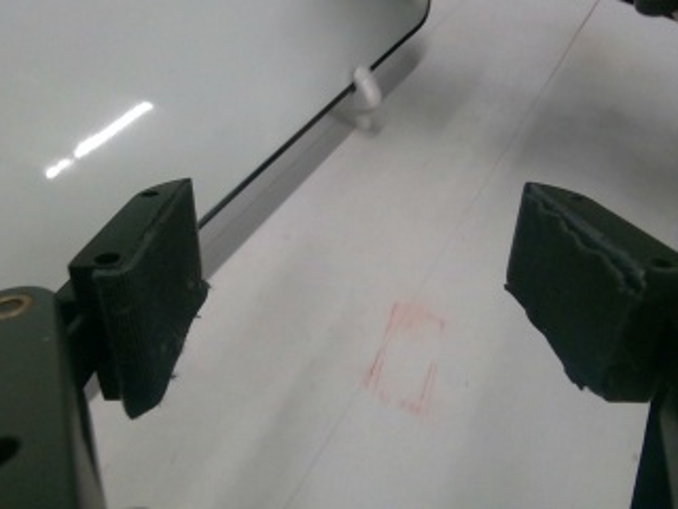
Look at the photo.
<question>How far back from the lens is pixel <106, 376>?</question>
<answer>8.0 cm</answer>
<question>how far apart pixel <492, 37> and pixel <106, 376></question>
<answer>37.0 cm</answer>
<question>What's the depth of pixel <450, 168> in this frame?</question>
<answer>26.6 cm</answer>
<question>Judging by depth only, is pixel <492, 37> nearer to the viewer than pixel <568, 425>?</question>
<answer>no</answer>
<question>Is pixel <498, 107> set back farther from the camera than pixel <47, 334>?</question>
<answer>yes</answer>
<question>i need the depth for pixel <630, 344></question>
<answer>7.9 cm</answer>
